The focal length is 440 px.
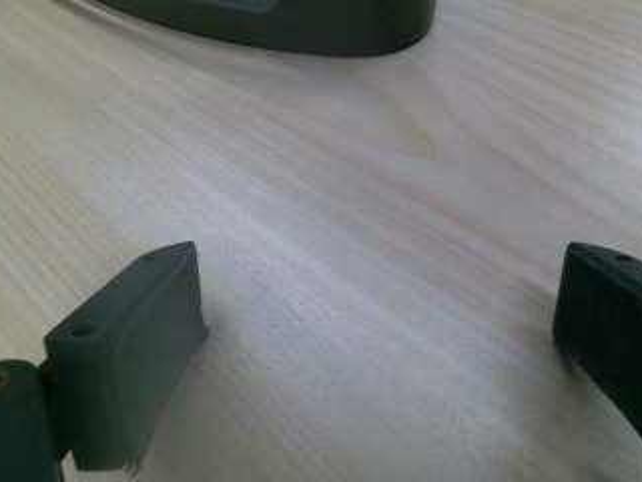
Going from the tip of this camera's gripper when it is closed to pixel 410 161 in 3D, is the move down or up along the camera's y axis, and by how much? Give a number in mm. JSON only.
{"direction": "up", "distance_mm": 36}

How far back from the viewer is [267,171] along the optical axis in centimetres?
16.6

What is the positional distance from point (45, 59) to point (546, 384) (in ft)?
0.821

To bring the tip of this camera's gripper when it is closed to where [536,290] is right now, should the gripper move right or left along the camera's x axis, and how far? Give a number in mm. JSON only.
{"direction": "right", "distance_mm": 54}

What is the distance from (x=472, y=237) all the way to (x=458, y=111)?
6.1 cm

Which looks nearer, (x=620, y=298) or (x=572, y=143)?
(x=620, y=298)

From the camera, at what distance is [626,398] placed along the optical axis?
7.8cm

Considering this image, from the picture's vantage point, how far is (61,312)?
14.1 cm

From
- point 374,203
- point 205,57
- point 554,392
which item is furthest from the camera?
point 205,57

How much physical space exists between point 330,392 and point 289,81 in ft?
0.435

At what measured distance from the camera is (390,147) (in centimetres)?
16.8

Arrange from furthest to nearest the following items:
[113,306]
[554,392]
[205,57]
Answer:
[205,57] > [554,392] > [113,306]

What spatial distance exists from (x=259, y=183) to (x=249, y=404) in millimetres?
78

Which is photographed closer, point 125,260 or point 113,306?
point 113,306

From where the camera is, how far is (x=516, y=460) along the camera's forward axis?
0.363 feet

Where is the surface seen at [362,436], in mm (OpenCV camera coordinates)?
(11, 53, 117)

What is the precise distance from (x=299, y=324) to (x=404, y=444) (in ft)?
0.147

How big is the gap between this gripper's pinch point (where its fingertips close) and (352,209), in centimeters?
4.5

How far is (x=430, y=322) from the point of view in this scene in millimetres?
131

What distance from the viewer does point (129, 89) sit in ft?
0.646

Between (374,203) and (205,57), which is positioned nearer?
(374,203)

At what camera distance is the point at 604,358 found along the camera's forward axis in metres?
0.083

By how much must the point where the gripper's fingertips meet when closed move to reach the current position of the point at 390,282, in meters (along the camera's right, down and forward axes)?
(0.009, 0.007, 0.027)

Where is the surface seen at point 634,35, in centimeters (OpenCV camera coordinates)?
(14.5, -9.5, 19.3)

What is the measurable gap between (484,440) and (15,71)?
9.74 inches

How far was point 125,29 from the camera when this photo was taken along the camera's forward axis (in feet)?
0.724

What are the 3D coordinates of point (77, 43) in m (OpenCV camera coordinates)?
(-0.119, -0.097, 0.217)
